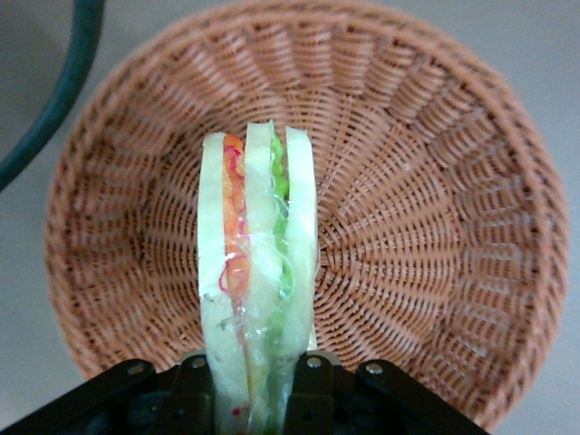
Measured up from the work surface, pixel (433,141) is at 20 millimetres.
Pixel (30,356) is 0 millimetres above the work surface.
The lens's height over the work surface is 245 millimetres.
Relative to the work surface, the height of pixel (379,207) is 19 millimetres.
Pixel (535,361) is 60 millimetres above the work surface.
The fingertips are 93 millimetres off the work surface.
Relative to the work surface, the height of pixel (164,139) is 19 millimetres.
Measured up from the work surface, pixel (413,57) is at 51 millimetres.
